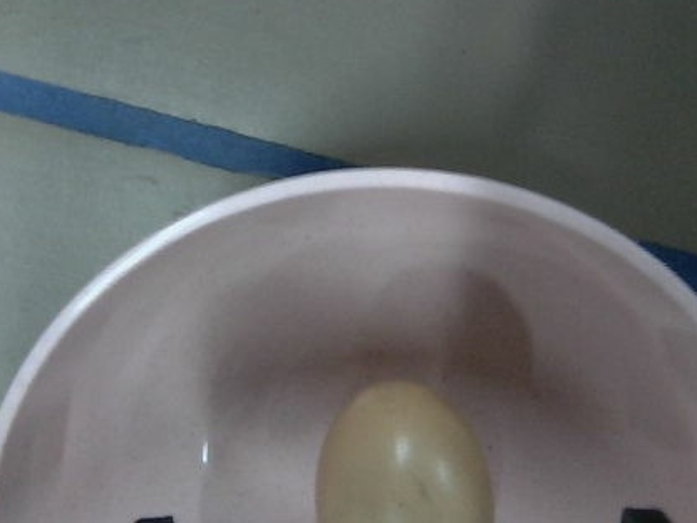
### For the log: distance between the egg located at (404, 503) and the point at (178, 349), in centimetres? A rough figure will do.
Best guess: 6 centimetres.

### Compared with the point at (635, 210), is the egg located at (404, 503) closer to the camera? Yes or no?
Yes

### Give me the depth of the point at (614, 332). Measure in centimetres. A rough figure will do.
The point at (614, 332) sits about 16 centimetres away.

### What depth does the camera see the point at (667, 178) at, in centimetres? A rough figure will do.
Roughly 20 centimetres.

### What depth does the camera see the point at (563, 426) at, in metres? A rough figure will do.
That's 0.19 metres.

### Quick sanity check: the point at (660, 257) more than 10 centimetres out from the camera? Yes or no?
Yes

